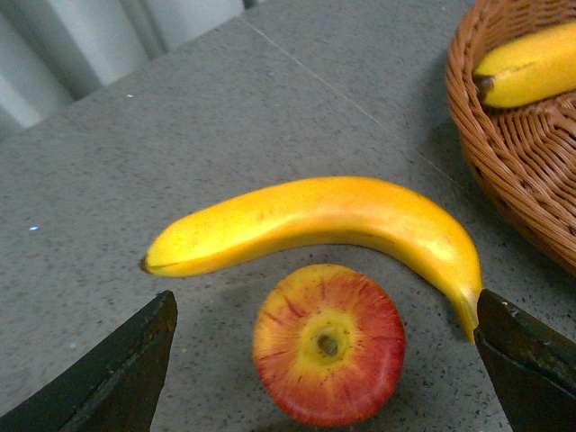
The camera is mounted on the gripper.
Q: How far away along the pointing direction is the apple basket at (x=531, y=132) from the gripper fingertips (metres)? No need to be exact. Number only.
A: 0.16
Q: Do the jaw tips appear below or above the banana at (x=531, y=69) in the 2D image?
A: below
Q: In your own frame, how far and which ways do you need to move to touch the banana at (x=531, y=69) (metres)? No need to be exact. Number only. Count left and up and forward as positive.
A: [-0.14, 0.04, 0.15]
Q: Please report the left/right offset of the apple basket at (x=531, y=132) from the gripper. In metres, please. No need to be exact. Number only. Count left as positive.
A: -0.15
